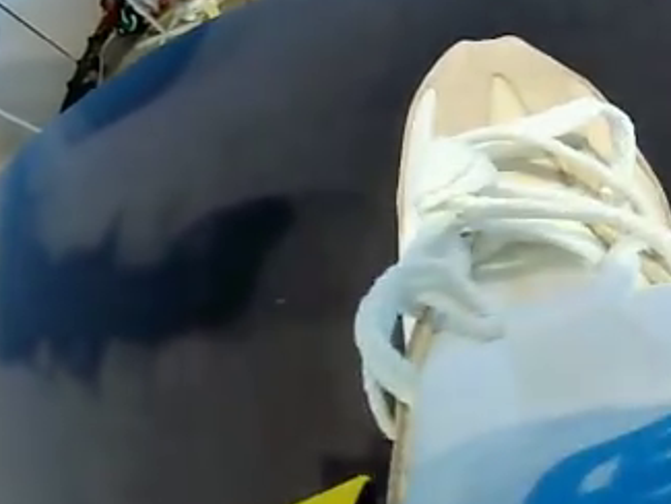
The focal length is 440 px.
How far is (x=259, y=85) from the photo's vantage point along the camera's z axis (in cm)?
26.7

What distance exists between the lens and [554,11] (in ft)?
0.662

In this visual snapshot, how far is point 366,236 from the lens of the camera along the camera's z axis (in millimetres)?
206

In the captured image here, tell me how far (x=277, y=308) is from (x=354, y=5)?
0.653 feet

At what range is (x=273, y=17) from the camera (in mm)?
287

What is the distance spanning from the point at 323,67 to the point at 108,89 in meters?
0.246

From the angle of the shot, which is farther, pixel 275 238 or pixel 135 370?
pixel 135 370

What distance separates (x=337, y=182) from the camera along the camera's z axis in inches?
8.69

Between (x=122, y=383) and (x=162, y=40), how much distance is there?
2.023m

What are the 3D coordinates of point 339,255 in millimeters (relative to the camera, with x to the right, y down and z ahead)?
(2, 1, 209)

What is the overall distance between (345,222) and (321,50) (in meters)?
0.121

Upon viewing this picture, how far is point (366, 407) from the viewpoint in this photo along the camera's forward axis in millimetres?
184

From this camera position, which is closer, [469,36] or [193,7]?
[469,36]

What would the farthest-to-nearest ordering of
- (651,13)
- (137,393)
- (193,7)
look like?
(193,7) > (137,393) > (651,13)

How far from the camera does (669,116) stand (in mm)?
161

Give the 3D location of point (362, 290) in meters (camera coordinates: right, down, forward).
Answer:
(0.012, 0.017, 0.199)

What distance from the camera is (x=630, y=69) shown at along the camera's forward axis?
0.575 feet

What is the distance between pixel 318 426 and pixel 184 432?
88mm

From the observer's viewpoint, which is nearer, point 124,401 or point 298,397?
point 298,397

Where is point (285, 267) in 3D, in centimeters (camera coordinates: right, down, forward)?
(-2.5, 0.7, 22.0)

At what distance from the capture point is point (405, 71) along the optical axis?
0.225m

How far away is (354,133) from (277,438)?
0.519ft

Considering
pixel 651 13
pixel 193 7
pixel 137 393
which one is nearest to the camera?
pixel 651 13
